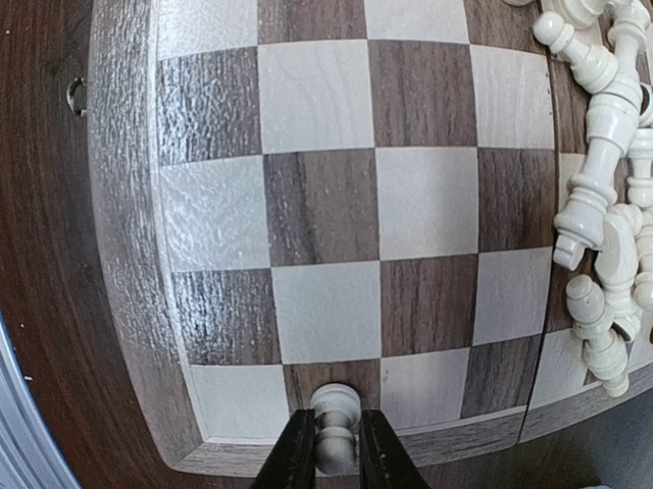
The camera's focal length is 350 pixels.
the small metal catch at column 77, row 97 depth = 10.1 cm
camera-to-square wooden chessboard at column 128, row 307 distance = 9.4 cm
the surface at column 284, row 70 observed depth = 8.3 cm
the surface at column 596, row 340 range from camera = 9.1 cm
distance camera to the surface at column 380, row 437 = 7.6 cm
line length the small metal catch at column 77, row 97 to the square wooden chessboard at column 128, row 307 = 8.5 cm
